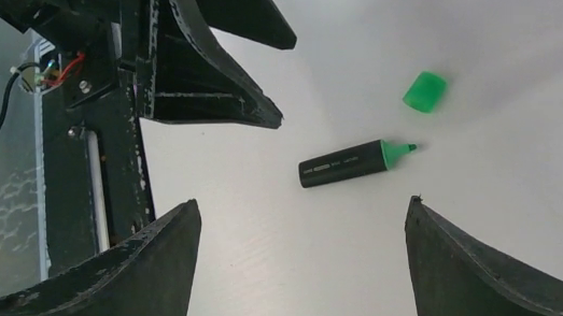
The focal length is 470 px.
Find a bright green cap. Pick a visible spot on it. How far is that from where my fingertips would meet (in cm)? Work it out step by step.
Where the fingertips would meet: pixel (302, 214), depth ~ 14.9 cm
Bright green cap: pixel (428, 86), depth ~ 38.5 cm
Forward = object depth - fingertip depth = 38.5 - 14.9 = 23.6 cm
Right of the fingertips ~ 10.2 cm
Down from the fingertips ~ -7.9 cm
Straight-line distance = sqrt(forward**2 + right**2 + down**2) = sqrt(23.6**2 + 10.2**2 + (-7.9)**2) = 26.9 cm
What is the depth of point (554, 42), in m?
0.375
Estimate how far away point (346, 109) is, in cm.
41.6
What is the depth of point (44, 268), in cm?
45.4
